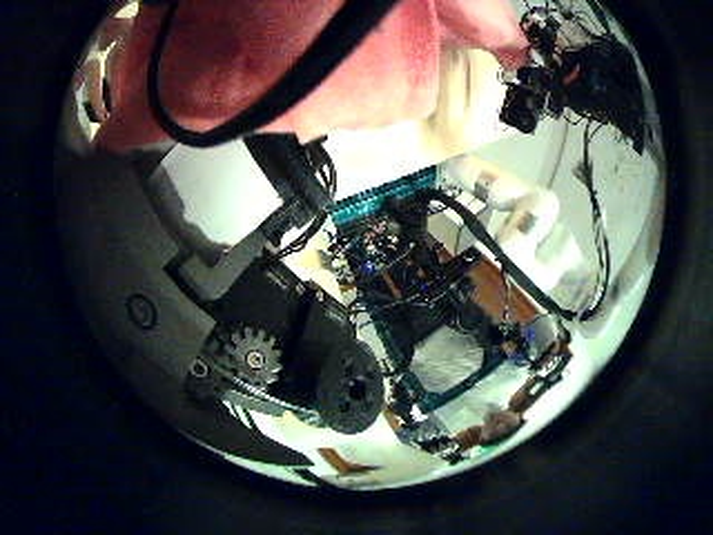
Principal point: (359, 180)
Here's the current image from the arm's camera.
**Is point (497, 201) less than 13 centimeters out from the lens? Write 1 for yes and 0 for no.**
0

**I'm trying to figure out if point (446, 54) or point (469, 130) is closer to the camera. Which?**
Between point (469, 130) and point (446, 54), the nearer to the camera turns out to be point (446, 54).

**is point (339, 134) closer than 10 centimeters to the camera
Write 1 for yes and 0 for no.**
0

